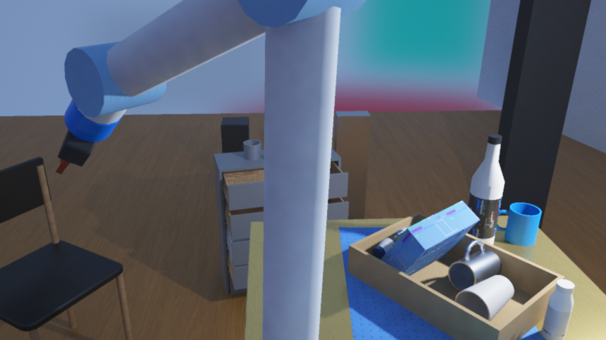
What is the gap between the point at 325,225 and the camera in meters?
0.56

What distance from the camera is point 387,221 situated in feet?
4.75

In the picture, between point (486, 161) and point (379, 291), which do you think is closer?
point (379, 291)

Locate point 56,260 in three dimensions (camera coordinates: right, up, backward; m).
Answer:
(-1.006, -0.370, -2.063)

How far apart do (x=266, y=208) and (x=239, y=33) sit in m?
0.18

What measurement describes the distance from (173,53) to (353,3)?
0.695 feet

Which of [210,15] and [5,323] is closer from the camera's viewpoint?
[210,15]

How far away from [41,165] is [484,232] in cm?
170.8

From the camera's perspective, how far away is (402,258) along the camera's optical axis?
110.2cm

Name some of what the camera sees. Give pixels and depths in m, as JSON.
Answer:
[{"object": "bottle", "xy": [487, 192], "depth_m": 1.235}, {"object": "box", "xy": [430, 238], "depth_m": 1.071}, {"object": "mug", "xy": [478, 263], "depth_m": 1.114}, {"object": "cup", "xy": [490, 293], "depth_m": 1.019}]

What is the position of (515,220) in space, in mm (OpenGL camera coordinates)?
(549, -131, -1319)

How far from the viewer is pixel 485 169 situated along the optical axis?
4.049 ft

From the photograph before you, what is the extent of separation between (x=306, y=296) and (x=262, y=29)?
294mm

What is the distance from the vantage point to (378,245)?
47.17 inches

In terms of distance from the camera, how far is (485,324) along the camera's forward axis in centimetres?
93.9

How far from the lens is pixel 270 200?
1.756ft

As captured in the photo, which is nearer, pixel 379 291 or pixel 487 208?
pixel 379 291

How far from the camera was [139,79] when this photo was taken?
62.9cm
